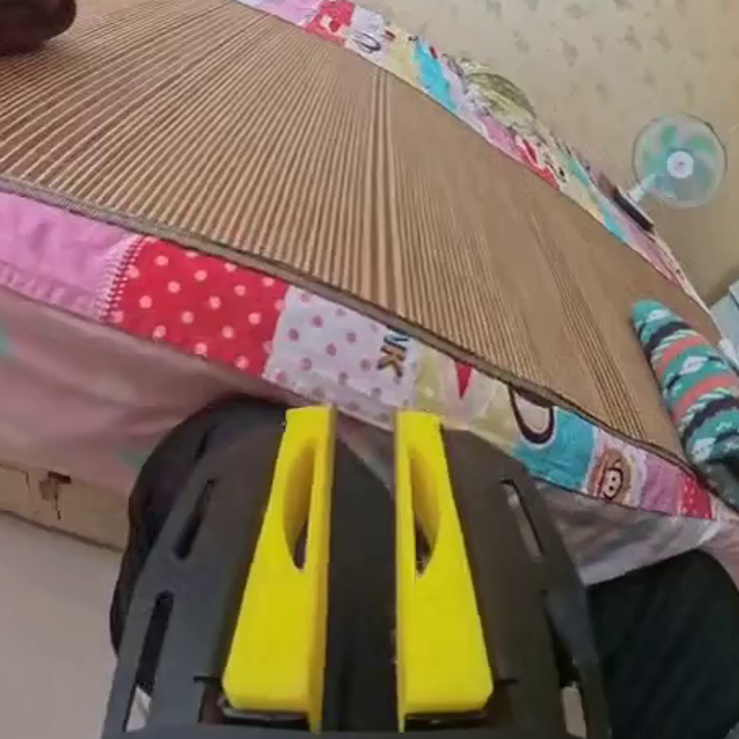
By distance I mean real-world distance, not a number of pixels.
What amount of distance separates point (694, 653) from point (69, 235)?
93.3cm

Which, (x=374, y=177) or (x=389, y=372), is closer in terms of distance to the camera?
(x=389, y=372)

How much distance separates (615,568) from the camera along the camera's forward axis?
2.248 feet

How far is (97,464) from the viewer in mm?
464

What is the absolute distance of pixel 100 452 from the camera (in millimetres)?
450

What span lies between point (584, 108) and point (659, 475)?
6.615 ft

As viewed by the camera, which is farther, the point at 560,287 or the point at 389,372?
the point at 560,287

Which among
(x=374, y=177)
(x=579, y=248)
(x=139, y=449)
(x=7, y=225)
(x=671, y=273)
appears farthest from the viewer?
(x=671, y=273)

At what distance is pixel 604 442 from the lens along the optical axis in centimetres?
58.1

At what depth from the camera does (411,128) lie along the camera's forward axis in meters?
0.93

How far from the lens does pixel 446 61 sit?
174.8 cm

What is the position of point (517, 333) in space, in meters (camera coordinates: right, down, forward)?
(0.200, -0.051, 0.605)

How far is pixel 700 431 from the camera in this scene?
70.1cm

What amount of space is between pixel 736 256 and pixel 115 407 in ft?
11.09

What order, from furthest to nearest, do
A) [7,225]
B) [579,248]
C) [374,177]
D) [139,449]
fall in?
1. [579,248]
2. [374,177]
3. [139,449]
4. [7,225]

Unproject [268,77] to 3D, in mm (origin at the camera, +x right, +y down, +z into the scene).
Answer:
(-177, -524, 728)

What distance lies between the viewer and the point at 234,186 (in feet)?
1.54

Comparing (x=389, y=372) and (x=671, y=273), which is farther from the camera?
(x=671, y=273)

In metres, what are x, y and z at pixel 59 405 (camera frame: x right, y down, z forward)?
(-0.307, 0.029, 0.395)

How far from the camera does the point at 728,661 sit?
0.46 m

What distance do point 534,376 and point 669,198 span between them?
6.461 ft

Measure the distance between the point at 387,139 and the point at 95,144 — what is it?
0.53m

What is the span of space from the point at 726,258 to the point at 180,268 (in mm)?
3250
